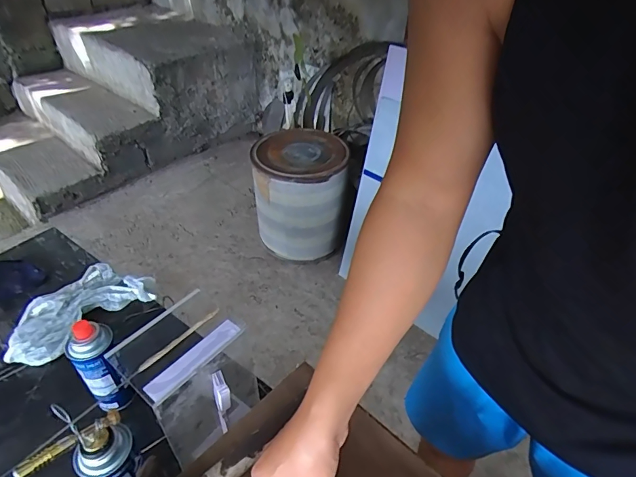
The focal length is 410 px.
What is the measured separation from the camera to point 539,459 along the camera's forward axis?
56.0 cm

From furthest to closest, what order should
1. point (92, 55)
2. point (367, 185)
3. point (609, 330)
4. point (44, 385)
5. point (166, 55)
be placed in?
point (92, 55)
point (166, 55)
point (367, 185)
point (44, 385)
point (609, 330)

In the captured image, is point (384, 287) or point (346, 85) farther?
point (346, 85)

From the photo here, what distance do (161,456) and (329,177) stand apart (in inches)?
43.18

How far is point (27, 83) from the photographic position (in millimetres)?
2273

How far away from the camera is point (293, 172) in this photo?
157.5cm

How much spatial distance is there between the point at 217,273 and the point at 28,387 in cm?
99.3

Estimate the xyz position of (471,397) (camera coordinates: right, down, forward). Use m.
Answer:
(0.226, 0.235, 0.603)

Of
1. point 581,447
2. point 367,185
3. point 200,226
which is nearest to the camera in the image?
point 581,447

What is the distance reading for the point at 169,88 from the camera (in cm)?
214.0

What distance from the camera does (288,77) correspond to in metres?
1.895

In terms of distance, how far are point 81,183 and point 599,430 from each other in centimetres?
224.7

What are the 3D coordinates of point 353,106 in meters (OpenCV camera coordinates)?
(0.182, -0.672, 2.079)

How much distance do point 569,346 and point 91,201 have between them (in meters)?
2.193

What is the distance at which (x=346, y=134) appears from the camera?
2072 mm

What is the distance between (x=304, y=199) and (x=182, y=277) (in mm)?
623

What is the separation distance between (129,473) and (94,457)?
2.53 inches

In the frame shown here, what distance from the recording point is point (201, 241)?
6.201ft

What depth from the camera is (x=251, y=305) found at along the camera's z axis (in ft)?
5.243

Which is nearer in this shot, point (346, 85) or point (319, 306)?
point (319, 306)

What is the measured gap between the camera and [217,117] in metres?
2.533

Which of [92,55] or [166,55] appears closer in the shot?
[166,55]

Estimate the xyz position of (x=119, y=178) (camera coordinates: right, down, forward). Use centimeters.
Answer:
(-104.0, -31.6, 213.3)
